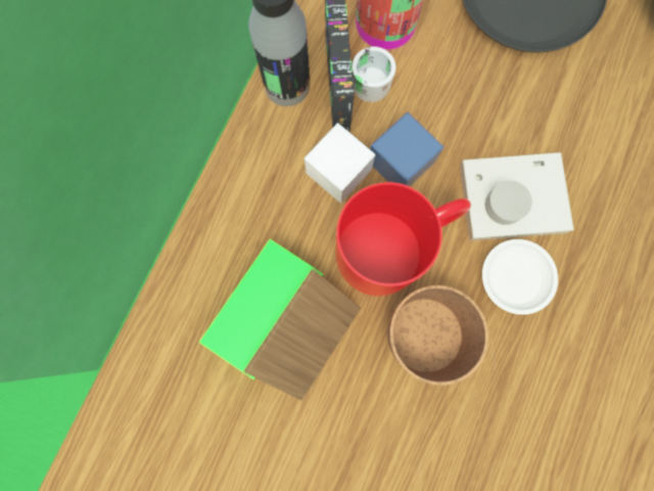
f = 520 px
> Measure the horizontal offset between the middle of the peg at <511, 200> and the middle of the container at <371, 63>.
6.6 inches
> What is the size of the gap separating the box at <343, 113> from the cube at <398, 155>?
1.3 inches
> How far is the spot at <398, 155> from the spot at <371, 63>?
4.3 inches
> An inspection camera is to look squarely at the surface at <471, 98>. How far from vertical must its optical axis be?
0 deg
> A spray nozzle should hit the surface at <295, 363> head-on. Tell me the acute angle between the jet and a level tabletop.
39 deg
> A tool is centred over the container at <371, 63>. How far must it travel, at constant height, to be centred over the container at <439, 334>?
9.4 inches
